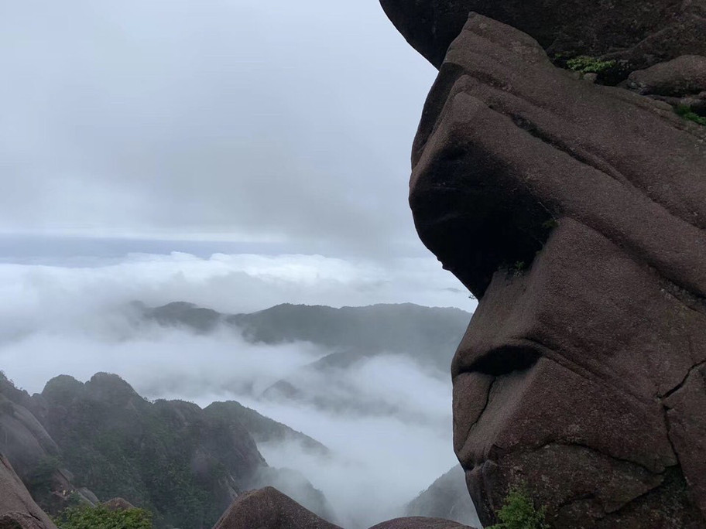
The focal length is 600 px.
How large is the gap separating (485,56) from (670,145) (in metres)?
4.22

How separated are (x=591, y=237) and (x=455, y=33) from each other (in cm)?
691

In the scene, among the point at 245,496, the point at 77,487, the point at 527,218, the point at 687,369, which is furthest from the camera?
the point at 77,487

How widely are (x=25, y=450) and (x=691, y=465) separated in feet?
189

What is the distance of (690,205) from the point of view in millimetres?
10680

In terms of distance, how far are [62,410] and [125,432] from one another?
8.60 meters

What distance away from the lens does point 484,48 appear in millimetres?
13172

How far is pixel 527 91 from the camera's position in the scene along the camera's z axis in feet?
40.9

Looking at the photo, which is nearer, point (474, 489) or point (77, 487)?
point (474, 489)

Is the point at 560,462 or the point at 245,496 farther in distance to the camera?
the point at 245,496

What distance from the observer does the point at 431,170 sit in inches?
506

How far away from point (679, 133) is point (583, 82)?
7.21 feet

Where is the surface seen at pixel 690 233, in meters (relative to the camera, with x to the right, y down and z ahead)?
(5.87, -0.55, 10.46)

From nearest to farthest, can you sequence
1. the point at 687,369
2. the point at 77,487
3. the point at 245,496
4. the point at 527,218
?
the point at 687,369 < the point at 527,218 < the point at 245,496 < the point at 77,487

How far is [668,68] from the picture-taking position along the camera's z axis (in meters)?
12.4

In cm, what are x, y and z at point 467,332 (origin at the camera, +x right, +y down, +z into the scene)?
(264, 156, 1382)

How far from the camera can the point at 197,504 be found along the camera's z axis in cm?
7000

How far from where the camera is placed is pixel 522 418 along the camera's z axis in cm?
1005

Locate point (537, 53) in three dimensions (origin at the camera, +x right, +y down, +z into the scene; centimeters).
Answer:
(402, -459, 1309)

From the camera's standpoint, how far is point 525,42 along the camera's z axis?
43.5ft

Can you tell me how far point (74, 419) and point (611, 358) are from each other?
81.2 metres

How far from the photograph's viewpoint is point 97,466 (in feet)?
225
